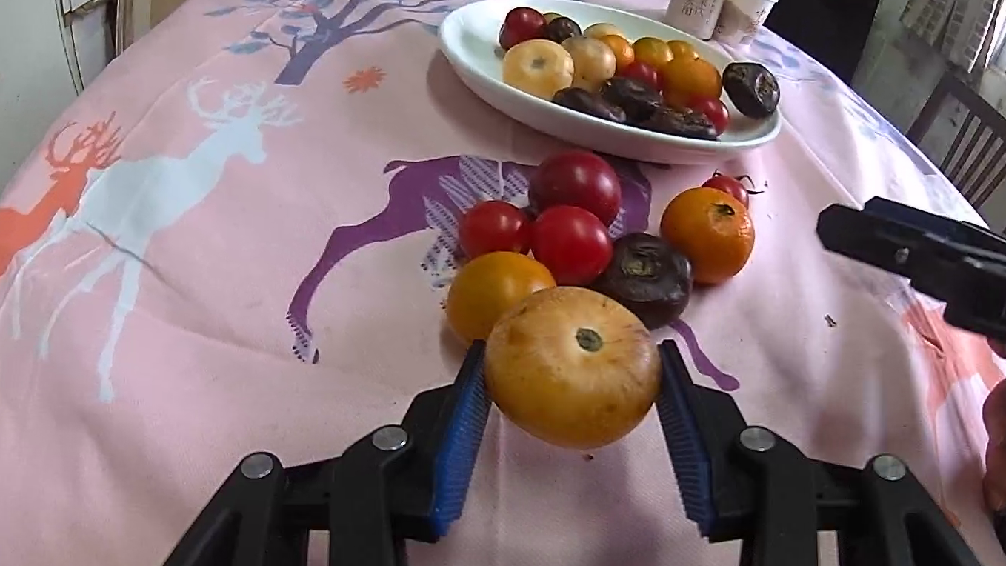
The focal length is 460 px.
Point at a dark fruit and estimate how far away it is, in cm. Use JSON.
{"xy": [645, 275], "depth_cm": 17.8}
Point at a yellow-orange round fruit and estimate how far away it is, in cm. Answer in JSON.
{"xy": [572, 375], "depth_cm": 9.9}
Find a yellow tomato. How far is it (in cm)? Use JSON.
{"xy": [493, 288], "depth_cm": 14.2}
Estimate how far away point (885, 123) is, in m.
0.463
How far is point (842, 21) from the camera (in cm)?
126.2
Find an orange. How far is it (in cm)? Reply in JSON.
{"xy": [709, 235], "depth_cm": 18.9}
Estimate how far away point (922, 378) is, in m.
0.166
